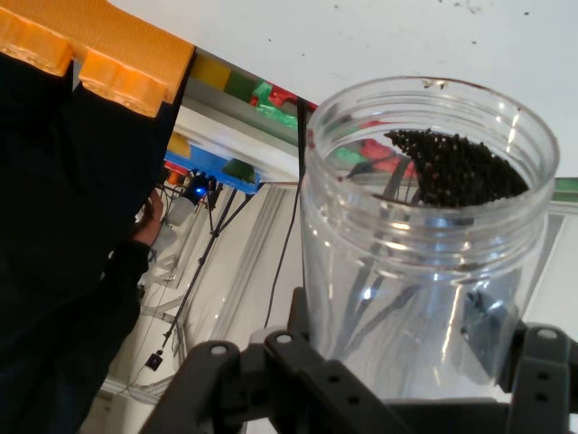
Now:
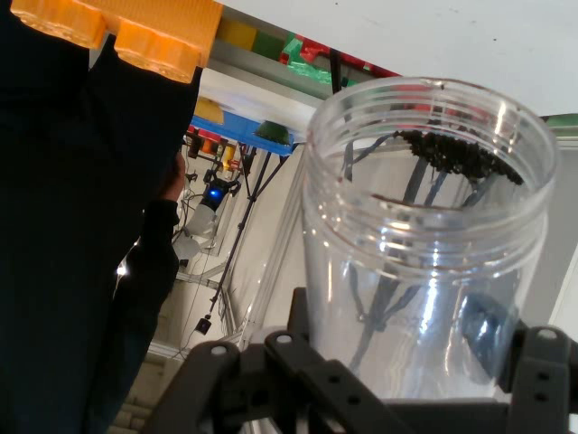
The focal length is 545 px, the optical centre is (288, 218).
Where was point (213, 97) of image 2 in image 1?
[183, 132]
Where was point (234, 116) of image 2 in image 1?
[202, 151]
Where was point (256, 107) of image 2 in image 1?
[225, 144]
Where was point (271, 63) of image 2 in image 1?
[242, 105]
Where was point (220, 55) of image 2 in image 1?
[194, 94]
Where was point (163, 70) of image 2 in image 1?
[127, 103]
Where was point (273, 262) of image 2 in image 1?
[231, 300]
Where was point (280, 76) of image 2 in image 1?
[250, 117]
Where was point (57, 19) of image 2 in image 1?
[21, 43]
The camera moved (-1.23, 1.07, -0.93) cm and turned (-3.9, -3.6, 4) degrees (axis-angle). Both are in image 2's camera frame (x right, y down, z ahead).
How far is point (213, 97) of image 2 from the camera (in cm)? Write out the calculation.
Same point in image 1: (183, 132)
Lens distortion: small
Without the rotation = (183, 132) rotated by (3.9, 3.6, -4) degrees = (210, 101)
Parallax in y = 101 - 97 = 4 px, too small to triangulate
Depth by eye ~ 178.4 cm
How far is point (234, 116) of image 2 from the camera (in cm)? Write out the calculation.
Same point in image 1: (202, 151)
Lens distortion: small
Without the rotation = (202, 151) rotated by (3.9, 3.6, -4) degrees = (230, 119)
Parallax in x = 230 - 234 = -4 px, too small to triangulate
Depth by eye ~ 213.7 cm
